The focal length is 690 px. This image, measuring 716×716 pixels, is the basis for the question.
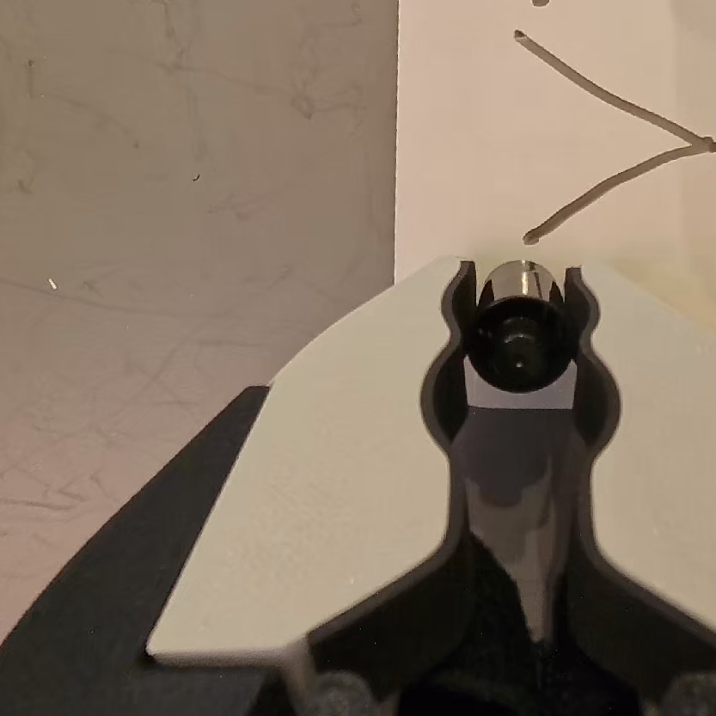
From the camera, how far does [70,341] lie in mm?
165

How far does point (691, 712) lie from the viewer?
0.176ft

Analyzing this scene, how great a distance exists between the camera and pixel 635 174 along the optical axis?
13.6cm

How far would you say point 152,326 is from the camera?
0.161 metres

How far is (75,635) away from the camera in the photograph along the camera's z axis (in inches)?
2.87
